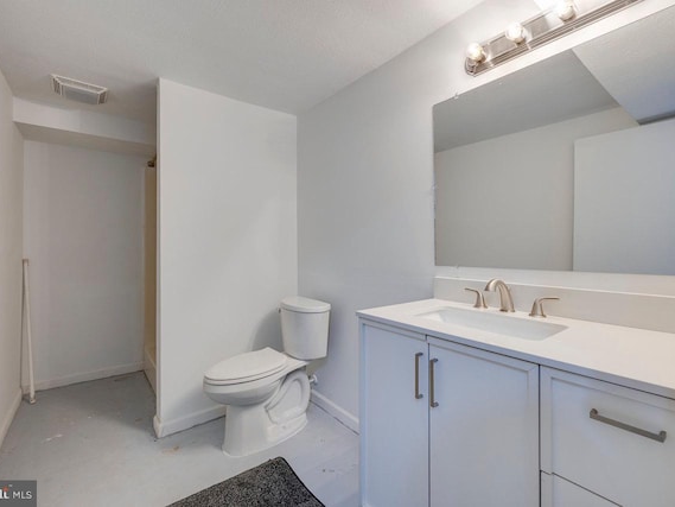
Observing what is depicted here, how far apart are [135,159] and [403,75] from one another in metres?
2.64

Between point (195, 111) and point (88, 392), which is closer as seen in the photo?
point (195, 111)

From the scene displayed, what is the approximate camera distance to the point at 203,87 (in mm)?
2062

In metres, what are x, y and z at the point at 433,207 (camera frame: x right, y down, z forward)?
(0.48, -0.23, 1.58)

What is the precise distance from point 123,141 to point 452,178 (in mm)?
2576

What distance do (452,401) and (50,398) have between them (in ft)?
9.97

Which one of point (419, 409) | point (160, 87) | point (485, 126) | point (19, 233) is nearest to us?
point (419, 409)

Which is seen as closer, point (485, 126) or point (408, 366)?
point (408, 366)

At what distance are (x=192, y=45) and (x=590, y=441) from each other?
2.20 meters

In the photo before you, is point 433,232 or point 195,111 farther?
point 195,111

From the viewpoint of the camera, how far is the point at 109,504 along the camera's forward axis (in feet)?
4.60

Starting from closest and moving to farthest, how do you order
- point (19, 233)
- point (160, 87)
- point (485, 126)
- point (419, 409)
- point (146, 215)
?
point (419, 409), point (485, 126), point (160, 87), point (19, 233), point (146, 215)

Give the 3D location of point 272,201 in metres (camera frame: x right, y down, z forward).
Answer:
(-0.50, -0.40, 2.43)

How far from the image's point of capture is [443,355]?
1.02 metres

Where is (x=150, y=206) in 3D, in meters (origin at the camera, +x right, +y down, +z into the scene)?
(-1.81, -0.46, 3.04)

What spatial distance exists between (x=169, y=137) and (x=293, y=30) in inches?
39.6

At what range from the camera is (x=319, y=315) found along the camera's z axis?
2.07m

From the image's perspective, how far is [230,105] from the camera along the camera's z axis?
2222mm

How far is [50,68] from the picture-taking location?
71.2 inches

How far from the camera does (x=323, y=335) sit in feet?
6.87

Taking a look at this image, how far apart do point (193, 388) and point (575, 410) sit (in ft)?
6.79

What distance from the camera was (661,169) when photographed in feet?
3.25

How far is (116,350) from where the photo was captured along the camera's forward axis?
2.93 metres
